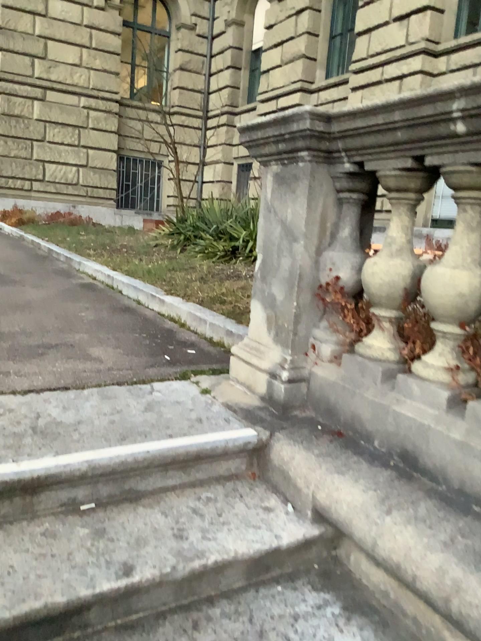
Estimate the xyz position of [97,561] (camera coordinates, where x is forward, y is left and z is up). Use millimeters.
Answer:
(1292, 346, -604)

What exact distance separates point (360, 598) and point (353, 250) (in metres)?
1.13

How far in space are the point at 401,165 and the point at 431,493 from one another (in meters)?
0.96

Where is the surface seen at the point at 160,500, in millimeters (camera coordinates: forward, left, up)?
(1577, 236, -558)

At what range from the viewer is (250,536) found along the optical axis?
1479 mm

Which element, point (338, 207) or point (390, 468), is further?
point (338, 207)

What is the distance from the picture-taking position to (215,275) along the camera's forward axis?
4.45 m

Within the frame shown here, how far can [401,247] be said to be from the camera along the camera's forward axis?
1.74 m

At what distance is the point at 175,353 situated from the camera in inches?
105

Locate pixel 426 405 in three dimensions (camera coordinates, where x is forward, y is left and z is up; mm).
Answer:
(1521, -535, -265)

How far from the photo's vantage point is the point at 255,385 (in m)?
2.11

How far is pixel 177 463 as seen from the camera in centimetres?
166

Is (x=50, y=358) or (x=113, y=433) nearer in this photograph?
(x=113, y=433)

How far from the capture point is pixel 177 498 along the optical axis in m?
1.60

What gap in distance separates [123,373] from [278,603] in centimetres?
118

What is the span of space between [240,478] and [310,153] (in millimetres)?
1145

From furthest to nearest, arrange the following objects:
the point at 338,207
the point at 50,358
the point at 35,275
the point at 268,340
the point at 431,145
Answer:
1. the point at 35,275
2. the point at 50,358
3. the point at 268,340
4. the point at 338,207
5. the point at 431,145

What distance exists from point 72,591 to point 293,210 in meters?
1.40

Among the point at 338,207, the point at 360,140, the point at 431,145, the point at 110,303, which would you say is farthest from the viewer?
the point at 110,303

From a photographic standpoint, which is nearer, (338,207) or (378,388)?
(378,388)

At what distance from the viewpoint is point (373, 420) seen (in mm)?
1663

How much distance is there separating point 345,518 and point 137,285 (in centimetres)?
321

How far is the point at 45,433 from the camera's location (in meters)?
1.64
